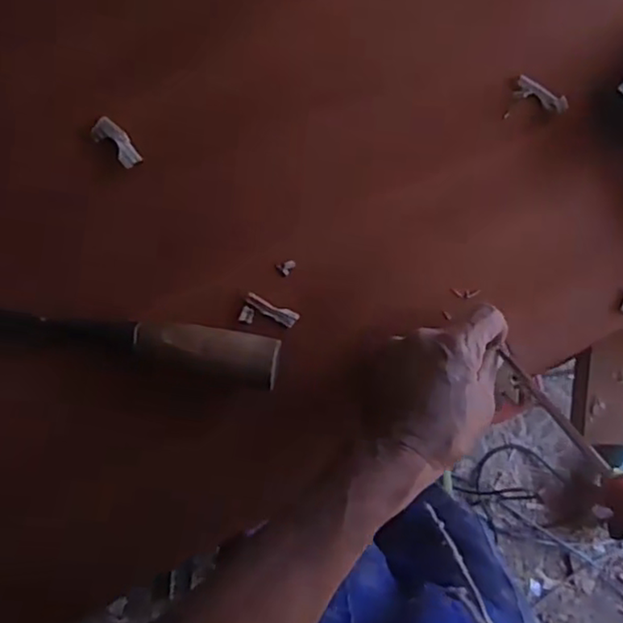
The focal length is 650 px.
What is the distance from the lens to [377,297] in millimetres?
527

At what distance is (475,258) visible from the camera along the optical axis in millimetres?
526

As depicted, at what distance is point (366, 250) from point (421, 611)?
27.8 centimetres

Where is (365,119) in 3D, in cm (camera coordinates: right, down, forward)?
(4.3, -15.2, 50.2)

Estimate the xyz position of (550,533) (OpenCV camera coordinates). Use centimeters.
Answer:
(46.4, 42.9, 128.2)

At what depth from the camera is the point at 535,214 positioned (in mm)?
514

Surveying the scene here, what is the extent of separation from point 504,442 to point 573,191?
2.850 feet

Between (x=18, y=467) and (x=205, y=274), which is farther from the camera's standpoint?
(x=18, y=467)

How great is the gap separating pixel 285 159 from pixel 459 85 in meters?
0.153

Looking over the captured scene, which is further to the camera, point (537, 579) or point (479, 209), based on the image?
point (537, 579)

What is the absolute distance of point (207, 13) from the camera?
43.0 cm

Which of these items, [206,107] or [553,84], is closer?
[206,107]

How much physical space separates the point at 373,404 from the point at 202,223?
0.174 meters

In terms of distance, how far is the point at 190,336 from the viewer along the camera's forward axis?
0.451 m

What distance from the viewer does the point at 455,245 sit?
527 millimetres

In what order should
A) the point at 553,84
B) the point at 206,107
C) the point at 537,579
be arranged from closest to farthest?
1. the point at 206,107
2. the point at 553,84
3. the point at 537,579

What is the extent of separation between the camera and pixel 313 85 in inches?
19.07

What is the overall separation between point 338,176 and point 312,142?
3.4 cm

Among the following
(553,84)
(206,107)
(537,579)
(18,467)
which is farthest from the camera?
(537,579)

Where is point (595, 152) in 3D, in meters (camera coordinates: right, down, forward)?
(0.222, -0.124, 0.495)

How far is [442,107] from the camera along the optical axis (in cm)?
50.9

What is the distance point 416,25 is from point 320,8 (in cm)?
7.7

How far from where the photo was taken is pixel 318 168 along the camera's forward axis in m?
0.499
